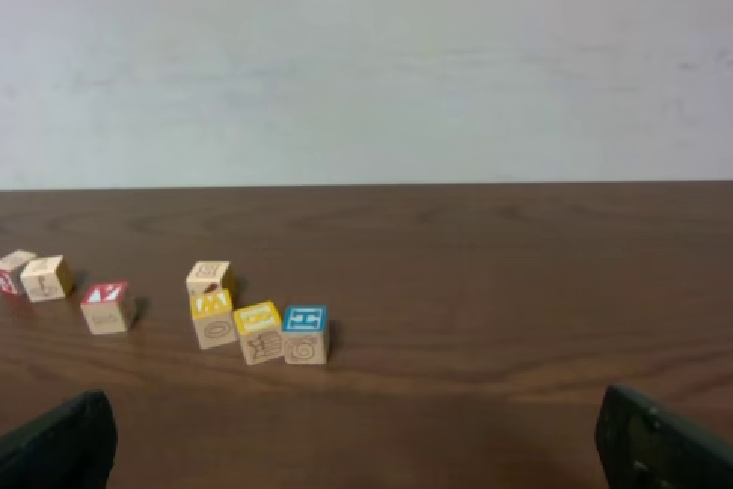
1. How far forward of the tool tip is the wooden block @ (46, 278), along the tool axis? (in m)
0.303 m in the pointing direction.
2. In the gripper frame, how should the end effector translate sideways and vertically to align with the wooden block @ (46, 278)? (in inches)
The sideways and vertical offset from the gripper's axis to the wooden block @ (46, 278) is 10.4 in to the left and 5.0 in down.
